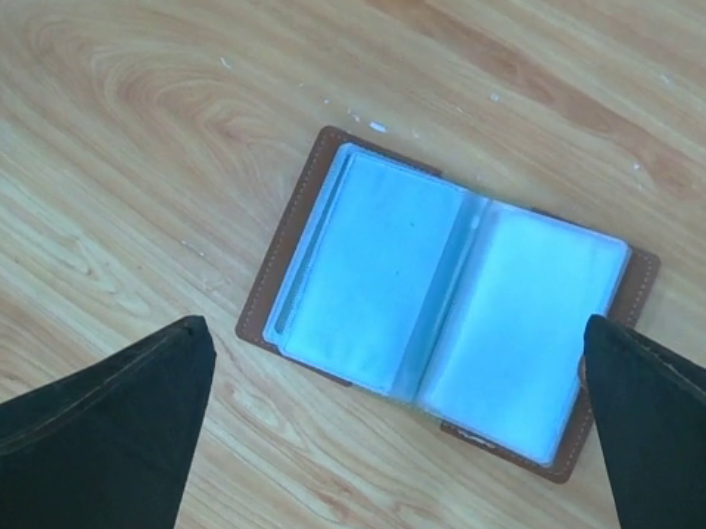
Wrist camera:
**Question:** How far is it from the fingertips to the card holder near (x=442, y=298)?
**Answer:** 124 millimeters

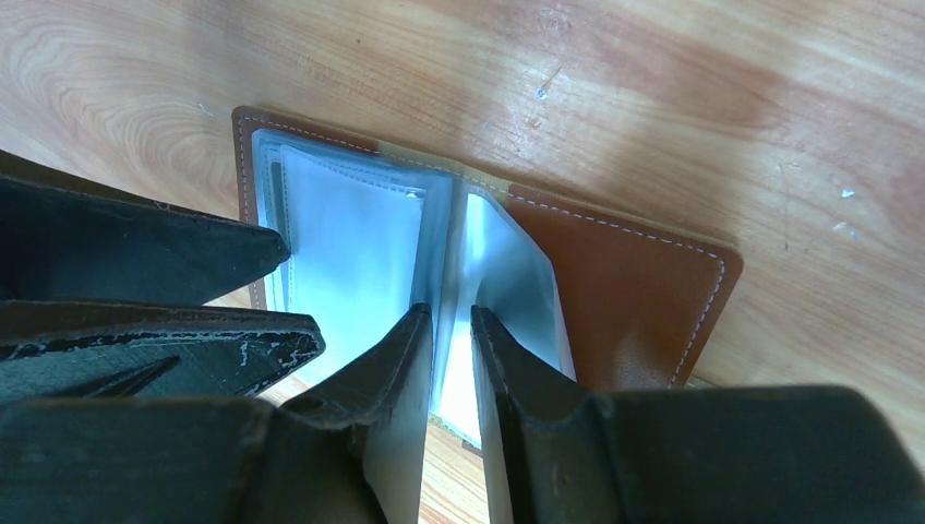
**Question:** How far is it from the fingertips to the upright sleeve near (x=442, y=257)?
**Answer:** 21 millimeters

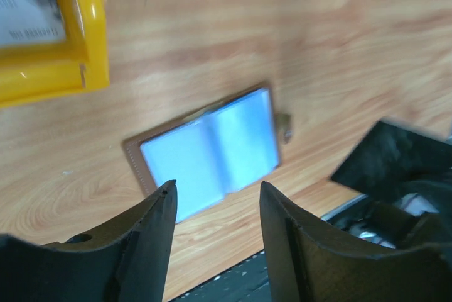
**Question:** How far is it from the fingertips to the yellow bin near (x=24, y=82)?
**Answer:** 120 millimeters

